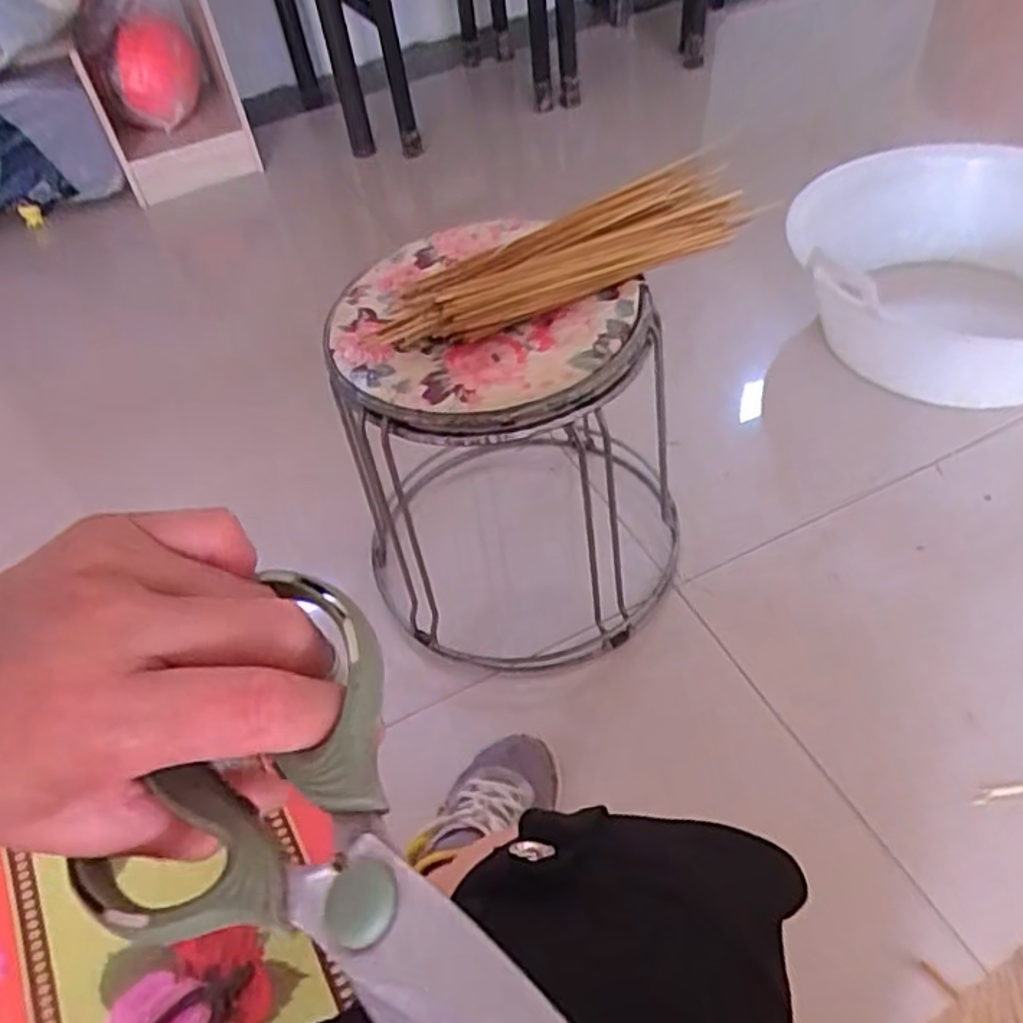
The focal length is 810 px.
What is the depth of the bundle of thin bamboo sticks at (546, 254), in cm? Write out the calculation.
Edges: (376, 334), (736, 191)
True size ≈ 35.7 cm
Apparent size = sqrt((736 - 376)^2 + (334 - 191)^2) = 387 px
Distance from the camera = focal length * true size / apparent size = 810 * 35.7 / 387 = 74.7 cm
